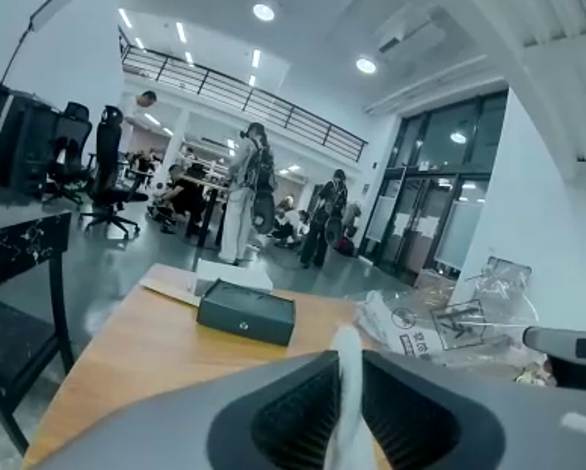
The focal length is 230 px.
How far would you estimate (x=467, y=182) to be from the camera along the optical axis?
11.391 feet

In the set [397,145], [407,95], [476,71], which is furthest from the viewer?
[397,145]

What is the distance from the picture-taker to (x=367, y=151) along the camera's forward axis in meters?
6.816

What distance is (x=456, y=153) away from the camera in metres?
3.865

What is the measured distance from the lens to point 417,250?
169.89 inches

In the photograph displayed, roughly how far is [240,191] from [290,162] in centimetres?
488.0

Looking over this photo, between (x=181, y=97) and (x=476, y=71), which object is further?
(x=181, y=97)

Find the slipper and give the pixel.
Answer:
(345, 451)

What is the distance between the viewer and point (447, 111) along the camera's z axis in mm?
4301

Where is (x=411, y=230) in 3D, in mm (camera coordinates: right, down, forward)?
(2637, -110, 4628)

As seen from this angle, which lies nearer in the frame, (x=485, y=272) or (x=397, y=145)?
(x=485, y=272)

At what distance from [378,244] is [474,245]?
2.918 m

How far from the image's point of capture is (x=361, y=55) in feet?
15.802

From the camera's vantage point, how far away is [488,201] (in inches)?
104.68

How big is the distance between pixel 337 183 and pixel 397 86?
4.363m

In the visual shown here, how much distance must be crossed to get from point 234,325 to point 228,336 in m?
0.031

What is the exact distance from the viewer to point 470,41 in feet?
8.975

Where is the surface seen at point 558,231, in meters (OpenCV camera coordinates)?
(3.176, -0.052, 1.613)
